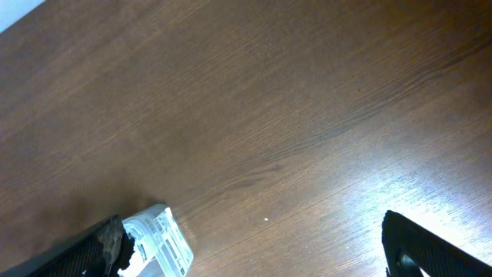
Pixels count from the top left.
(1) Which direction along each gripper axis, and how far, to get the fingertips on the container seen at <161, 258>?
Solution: Left: 0.104 metres, then down: 0.197 metres, then forward: 0.148 metres.
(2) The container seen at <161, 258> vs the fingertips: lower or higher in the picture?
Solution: Lower.
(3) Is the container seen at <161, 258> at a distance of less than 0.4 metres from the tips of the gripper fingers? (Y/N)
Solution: Y.
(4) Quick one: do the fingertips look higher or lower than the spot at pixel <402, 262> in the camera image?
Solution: Higher.
